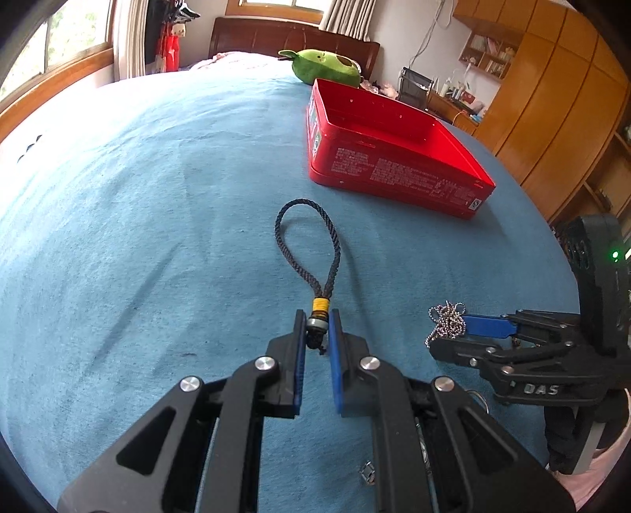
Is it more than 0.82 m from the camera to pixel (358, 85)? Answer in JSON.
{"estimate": false}
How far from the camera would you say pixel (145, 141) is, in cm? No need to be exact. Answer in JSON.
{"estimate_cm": 23}
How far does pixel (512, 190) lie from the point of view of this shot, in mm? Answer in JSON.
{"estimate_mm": 504}
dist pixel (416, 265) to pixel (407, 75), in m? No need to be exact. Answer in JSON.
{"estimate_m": 2.46}
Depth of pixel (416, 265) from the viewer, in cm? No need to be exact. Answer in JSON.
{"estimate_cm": 22}
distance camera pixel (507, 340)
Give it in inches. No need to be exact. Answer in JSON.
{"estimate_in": 8}
